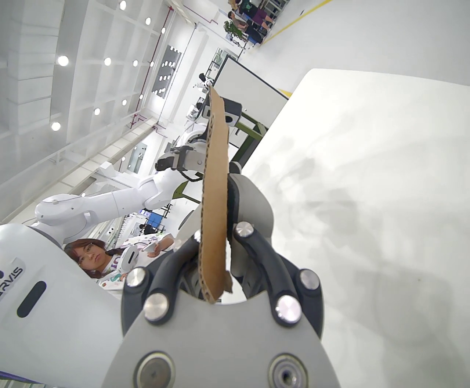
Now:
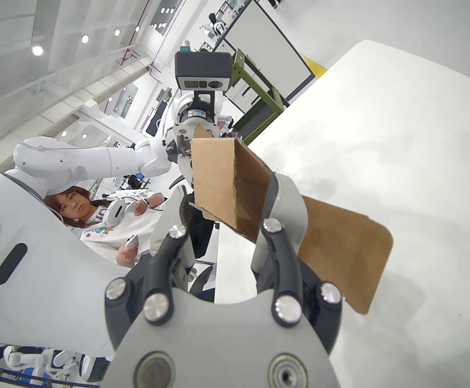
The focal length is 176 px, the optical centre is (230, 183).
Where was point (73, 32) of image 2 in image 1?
[86, 107]
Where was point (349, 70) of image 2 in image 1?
[304, 95]
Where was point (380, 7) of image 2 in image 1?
[341, 34]
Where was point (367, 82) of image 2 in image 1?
[318, 100]
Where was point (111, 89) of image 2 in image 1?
[123, 150]
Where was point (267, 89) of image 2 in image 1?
[253, 125]
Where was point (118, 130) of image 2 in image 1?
[132, 184]
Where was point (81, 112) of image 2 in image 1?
[98, 174]
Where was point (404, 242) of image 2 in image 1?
[362, 224]
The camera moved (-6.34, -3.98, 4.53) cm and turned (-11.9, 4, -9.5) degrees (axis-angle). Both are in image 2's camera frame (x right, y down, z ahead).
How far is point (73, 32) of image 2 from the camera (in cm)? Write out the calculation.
Same point in image 1: (86, 107)
Lens distortion: too large to triangulate
Depth by eye ≈ 375.6 cm
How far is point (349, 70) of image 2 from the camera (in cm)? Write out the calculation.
Same point in image 1: (304, 95)
Lens distortion: too large to triangulate
Depth by eye ≈ 40.7 cm
